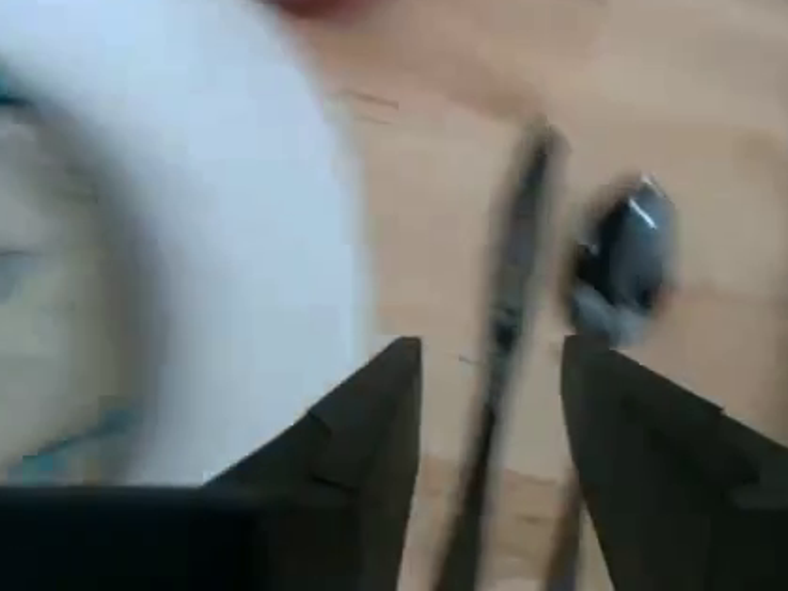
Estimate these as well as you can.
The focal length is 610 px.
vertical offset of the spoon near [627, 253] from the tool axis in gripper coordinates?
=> 0.031 meters down
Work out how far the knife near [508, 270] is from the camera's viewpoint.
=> ~0.257 meters
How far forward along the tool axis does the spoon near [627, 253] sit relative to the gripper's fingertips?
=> ~0.142 meters
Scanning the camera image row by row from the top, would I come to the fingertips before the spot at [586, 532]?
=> yes
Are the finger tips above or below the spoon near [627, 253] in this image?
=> below
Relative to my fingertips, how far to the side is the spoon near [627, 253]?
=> 0.069 meters right
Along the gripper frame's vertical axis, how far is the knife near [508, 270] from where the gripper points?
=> 0.039 meters down
